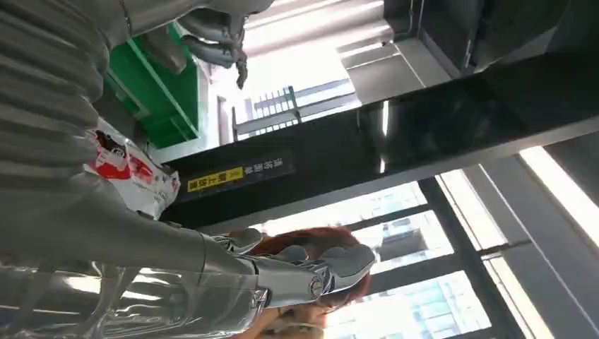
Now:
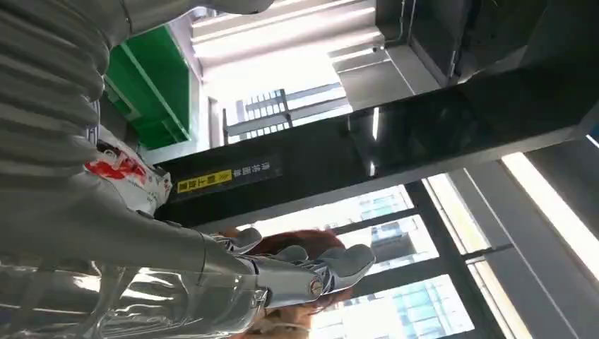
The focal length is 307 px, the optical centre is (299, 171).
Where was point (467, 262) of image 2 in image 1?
[482, 258]
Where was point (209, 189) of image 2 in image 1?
[220, 187]
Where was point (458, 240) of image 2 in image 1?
[473, 236]
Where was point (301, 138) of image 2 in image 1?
[310, 134]
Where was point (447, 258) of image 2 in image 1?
[462, 254]
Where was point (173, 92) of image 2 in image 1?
[182, 91]
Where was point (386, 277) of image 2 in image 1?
[397, 274]
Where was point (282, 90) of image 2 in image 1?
[290, 87]
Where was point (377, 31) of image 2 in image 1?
[386, 24]
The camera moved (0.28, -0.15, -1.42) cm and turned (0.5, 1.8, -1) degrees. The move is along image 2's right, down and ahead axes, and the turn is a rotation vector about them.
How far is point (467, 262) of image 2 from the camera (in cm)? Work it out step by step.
In image 1: (482, 258)
Lens distortion: small
With the camera's turn undone = (482, 258) rotated by (-0.5, -1.8, 1) degrees = (468, 262)
Disparity in x = 468 - 467 = 1 px, too small to triangulate
Depth by eye ~ 238.1 cm
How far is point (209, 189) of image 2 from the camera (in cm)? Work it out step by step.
In image 1: (220, 187)
Lens distortion: small
With the camera's turn undone = (220, 187) rotated by (-0.5, -1.8, 1) degrees = (209, 188)
Disparity in y = 188 - 189 = -1 px, too small to triangulate
Depth by eye ~ 48.9 cm
